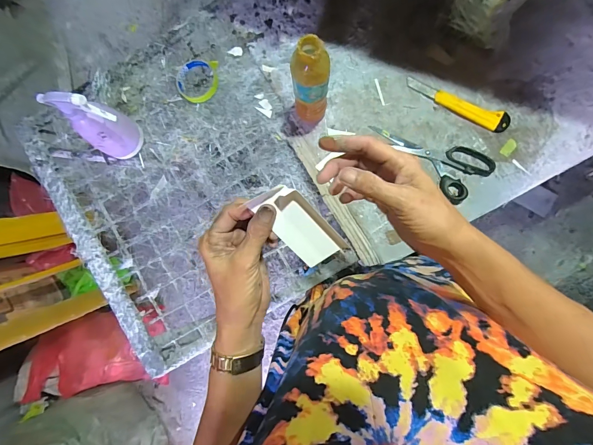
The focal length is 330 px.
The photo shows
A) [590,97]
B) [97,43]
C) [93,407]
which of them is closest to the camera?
[590,97]

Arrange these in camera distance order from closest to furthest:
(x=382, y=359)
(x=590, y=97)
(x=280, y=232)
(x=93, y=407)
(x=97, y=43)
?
(x=382, y=359), (x=280, y=232), (x=590, y=97), (x=93, y=407), (x=97, y=43)

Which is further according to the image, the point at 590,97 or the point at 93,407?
the point at 93,407

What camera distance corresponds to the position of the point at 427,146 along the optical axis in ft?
2.080

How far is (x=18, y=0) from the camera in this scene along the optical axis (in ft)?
5.008

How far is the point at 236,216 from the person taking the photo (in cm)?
31.5

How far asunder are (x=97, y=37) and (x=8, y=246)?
99.7cm

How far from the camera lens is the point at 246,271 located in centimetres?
30.4

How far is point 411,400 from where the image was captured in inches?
9.19

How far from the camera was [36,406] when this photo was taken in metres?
1.257

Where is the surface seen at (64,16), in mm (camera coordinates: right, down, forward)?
(-1101, -977, 1554)

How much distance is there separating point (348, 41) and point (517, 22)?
0.992 ft

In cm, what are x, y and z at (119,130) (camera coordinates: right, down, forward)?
(-32.1, -16.8, 59.6)

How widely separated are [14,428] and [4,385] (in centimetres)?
20.1

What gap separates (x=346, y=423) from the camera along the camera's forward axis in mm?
234

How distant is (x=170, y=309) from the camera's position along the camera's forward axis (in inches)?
26.50

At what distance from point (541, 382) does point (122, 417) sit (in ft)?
5.012

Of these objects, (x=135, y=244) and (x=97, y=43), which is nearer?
(x=135, y=244)

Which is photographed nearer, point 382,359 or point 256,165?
point 382,359

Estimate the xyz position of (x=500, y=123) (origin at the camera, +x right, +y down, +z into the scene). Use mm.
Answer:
(385, -187, 617)

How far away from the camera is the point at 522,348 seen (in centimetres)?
26.1

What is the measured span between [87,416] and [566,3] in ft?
6.024

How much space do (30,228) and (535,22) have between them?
5.752 ft
